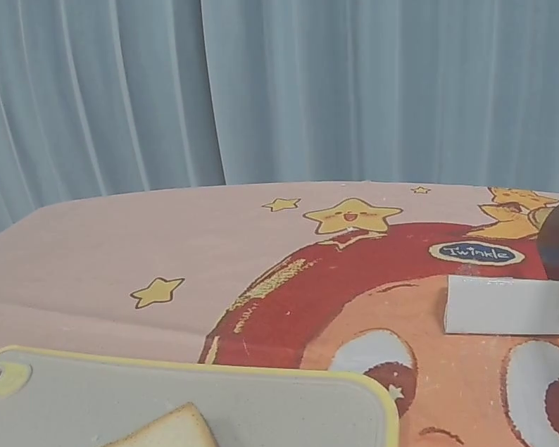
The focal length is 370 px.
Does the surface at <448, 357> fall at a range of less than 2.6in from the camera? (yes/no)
no
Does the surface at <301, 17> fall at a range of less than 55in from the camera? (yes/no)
yes
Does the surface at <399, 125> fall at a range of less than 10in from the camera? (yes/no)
no
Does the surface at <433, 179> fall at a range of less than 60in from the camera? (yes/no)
yes
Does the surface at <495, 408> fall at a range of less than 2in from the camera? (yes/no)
no
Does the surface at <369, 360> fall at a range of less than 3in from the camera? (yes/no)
no
